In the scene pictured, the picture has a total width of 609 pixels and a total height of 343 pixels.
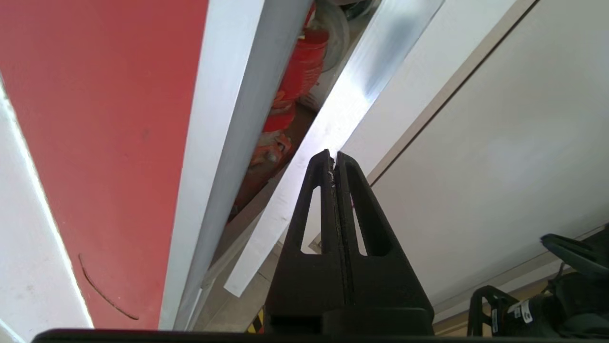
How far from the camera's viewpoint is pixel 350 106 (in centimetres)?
14.7

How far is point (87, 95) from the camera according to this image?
0.197 m

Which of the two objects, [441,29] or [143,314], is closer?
[143,314]

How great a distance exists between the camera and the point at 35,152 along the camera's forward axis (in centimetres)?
27.2

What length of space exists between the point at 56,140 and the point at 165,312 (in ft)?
0.702

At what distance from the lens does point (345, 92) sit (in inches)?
5.68

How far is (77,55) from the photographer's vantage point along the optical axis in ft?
0.591

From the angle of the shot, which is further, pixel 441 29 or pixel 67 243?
pixel 441 29

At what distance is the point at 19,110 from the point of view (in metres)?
0.242

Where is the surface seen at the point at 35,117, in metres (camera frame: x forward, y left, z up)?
(0.238, 0.206, 0.044)

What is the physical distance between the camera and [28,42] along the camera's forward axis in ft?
0.625

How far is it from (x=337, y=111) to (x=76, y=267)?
16.86 inches

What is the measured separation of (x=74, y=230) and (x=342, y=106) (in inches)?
13.26

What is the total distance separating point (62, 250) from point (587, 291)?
2.180 ft

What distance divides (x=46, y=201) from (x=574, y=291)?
638mm

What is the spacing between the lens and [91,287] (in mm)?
420

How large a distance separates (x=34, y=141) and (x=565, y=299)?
2.034 ft

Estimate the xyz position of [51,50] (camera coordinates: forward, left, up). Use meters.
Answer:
(0.187, 0.152, 0.075)

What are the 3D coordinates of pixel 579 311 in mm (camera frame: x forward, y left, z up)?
(385, -341, -169)

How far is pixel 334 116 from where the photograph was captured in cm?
15.5

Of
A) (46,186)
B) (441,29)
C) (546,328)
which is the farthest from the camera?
(441,29)

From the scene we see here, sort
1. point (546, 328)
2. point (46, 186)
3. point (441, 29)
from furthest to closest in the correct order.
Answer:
point (441, 29) → point (546, 328) → point (46, 186)
